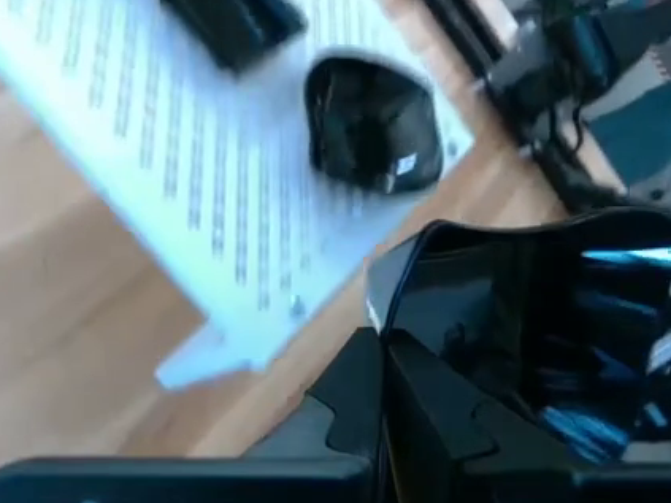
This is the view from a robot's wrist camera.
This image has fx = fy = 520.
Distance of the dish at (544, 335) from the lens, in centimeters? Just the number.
14.1
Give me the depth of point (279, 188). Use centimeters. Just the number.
25.9
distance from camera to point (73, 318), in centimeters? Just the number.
32.8
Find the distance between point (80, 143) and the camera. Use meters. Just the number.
0.212
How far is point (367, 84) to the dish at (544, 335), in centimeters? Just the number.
18.8
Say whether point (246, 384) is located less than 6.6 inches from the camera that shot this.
no
